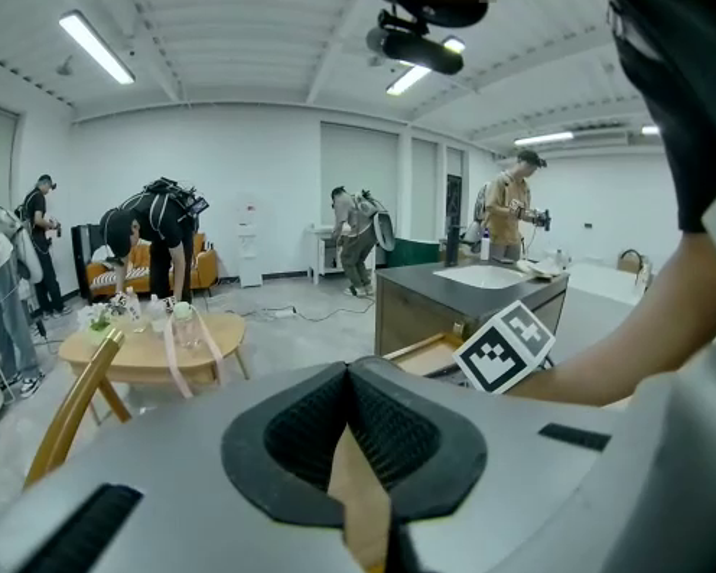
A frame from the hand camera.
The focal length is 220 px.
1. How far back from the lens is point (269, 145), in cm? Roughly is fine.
~260 centimeters
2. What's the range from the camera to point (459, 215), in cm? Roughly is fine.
~463 centimeters
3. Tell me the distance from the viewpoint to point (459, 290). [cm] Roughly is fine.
~65 centimeters
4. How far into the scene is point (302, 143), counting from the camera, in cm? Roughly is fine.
~279 centimeters
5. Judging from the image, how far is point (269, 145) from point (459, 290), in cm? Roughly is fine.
~324 centimeters
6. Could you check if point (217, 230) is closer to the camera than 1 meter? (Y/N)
N
